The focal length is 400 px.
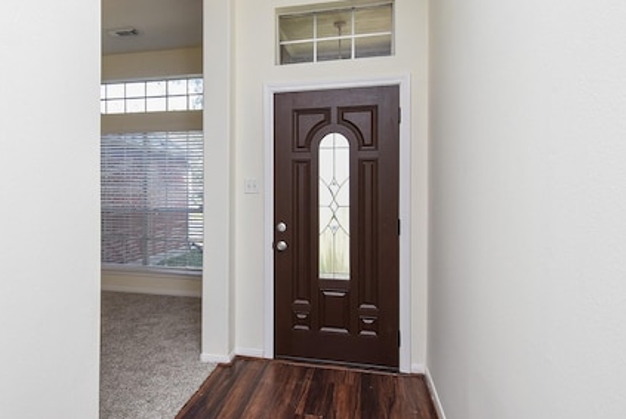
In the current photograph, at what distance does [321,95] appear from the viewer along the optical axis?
2914 millimetres

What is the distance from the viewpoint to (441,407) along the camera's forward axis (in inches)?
91.7

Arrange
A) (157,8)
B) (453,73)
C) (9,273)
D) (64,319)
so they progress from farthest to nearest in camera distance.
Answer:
(157,8) > (453,73) > (64,319) > (9,273)

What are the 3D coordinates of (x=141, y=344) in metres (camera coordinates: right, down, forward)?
(-1.44, 1.11, 3.13)

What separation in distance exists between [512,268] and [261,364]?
6.99 feet

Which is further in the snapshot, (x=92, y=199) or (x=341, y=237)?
(x=341, y=237)

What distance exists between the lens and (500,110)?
1389 millimetres

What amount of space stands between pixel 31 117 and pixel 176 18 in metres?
3.30

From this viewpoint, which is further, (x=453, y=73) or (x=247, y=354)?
(x=247, y=354)

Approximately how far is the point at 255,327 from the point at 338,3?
8.26ft

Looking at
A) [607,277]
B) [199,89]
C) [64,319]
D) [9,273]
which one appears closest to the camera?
[607,277]

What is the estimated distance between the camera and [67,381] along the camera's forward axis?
1253 mm

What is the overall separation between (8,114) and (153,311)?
3.45m

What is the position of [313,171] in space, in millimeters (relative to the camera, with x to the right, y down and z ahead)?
(-24, -290, 2960)

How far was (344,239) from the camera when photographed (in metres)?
2.98

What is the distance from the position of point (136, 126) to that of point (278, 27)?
102 inches

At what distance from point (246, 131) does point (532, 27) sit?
2169 millimetres

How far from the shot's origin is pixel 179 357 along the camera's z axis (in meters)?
2.91

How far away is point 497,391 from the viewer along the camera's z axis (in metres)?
1.41

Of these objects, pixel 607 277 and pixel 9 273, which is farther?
pixel 9 273

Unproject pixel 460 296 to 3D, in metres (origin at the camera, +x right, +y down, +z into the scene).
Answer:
(0.65, 0.39, 1.94)

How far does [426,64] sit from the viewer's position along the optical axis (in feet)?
9.37

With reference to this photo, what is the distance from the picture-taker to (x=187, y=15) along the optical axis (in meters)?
3.79
